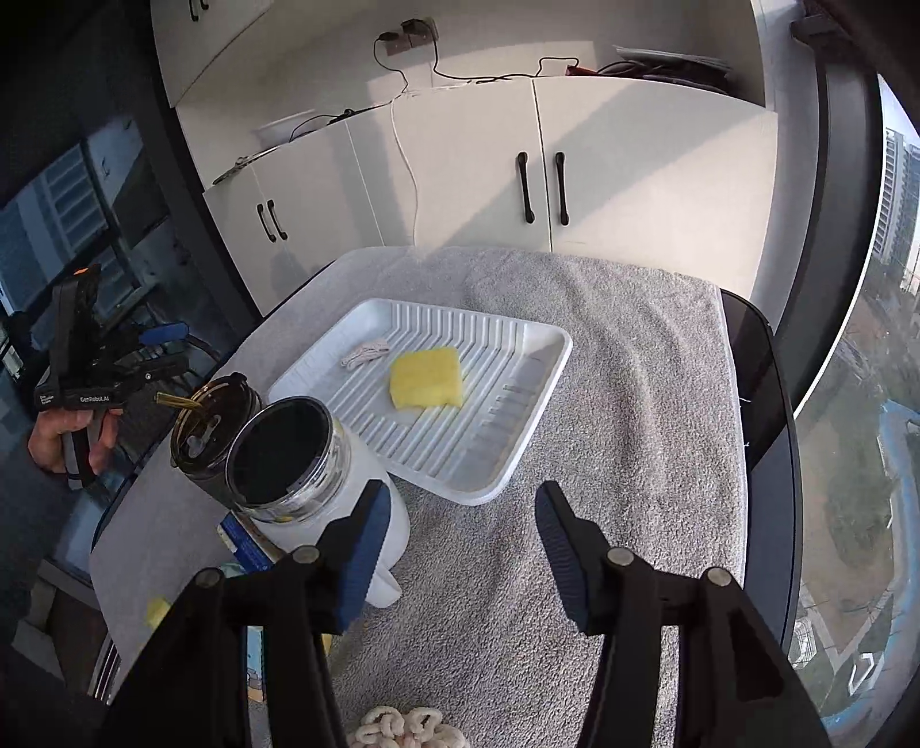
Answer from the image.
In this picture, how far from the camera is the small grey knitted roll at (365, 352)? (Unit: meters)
Around 0.383 meters.

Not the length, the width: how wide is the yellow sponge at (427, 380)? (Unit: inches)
Around 2.8 inches.

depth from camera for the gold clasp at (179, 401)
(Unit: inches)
Around 7.3 inches.

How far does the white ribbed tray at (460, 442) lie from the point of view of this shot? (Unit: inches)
Around 11.6 inches.

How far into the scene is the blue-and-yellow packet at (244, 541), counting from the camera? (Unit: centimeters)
Around 20.4 centimeters.

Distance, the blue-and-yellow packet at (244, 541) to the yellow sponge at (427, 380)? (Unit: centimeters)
Around 20.7 centimeters.

